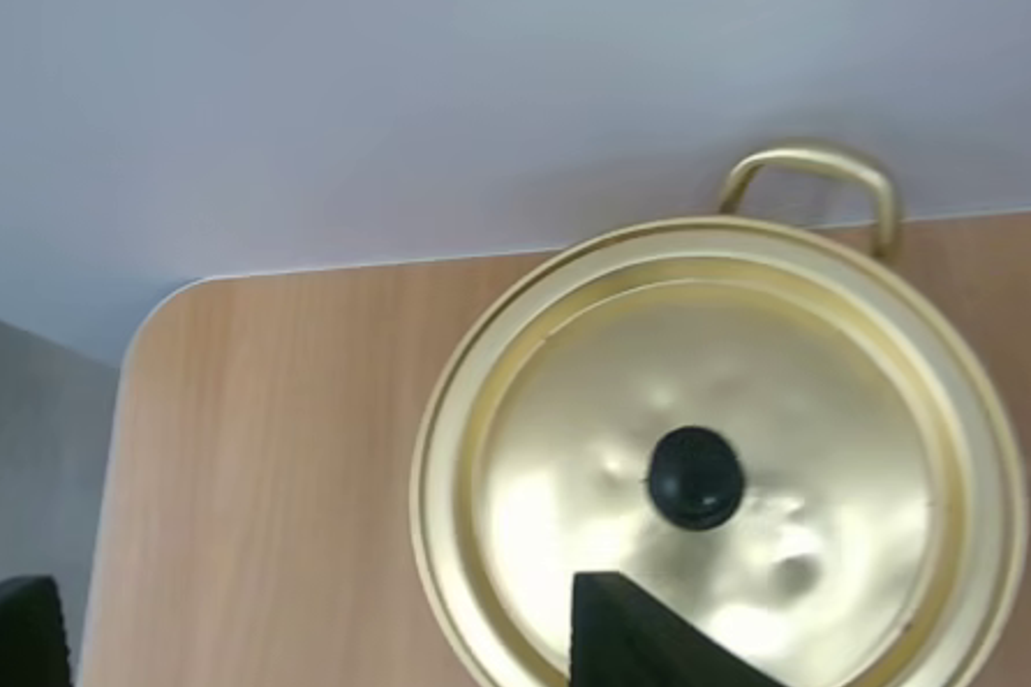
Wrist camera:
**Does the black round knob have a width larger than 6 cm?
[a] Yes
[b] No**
b

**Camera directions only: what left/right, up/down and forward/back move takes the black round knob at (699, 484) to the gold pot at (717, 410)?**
Right: 1 cm; up: 2 cm; forward: 2 cm.

